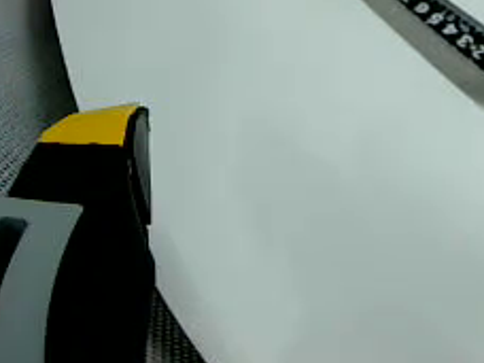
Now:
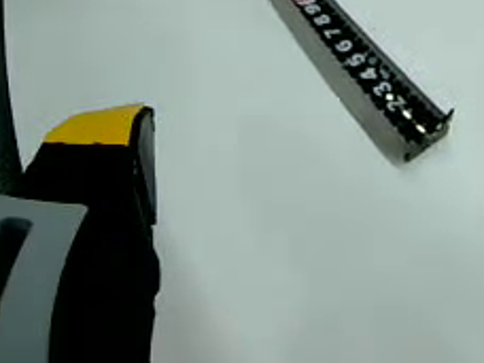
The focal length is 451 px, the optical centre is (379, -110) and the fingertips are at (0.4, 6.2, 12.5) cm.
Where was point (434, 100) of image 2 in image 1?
out of view
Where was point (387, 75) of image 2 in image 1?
[467, 28]
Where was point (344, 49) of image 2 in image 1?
[423, 11]
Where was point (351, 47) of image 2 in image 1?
[428, 9]
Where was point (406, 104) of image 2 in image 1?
out of view
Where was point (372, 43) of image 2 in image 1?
[448, 2]
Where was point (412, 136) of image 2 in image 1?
out of view
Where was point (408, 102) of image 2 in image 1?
out of view
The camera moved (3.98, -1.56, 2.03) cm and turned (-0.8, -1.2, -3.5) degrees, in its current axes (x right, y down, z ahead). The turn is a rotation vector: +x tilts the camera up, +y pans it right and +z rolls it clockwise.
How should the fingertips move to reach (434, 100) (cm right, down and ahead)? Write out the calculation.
Same point in image 1: out of view, so can't triangulate
Depth by eye ~ 19.2 cm
Right of the camera ~ 2.5 cm
Down from the camera ~ 9.8 cm
From the fingertips = (right, down, depth) - fingertips = (2.5, 9.8, 19.2) - (0.4, 6.2, 12.5) = (2.1, 3.6, 6.7) cm
If I closed now, would that point be between the fingertips? no
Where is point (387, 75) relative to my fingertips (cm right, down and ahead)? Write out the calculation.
Same point in image 1: (467, 28)
Lens distortion: large, but it has little effect on this depth
Corrected for the turn = (467, 28) rotated by (0.8, 1.2, 3.5) degrees = (468, 27)
Shift in x = 468 - 387 = 81 px
Pixels from centre = 468 - 379 = 89 px
Depth = (focal length * move right - pixels from centre * move ahead) / shift = (451 * 3.98 - 89 * 2.03) / 81 = (1794.98 - 180.67) / 81 = 1614.31 / 81 = 19.9 cm
Right of the camera ~ 0.4 cm
Down from the camera ~ 8.7 cm
From the fingertips = (right, down, depth) - fingertips = (0.4, 8.7, 19.9) - (0.4, 6.2, 12.5) = (0.0, 2.5, 7.4) cm
If I closed now, would that point be between the fingertips? no
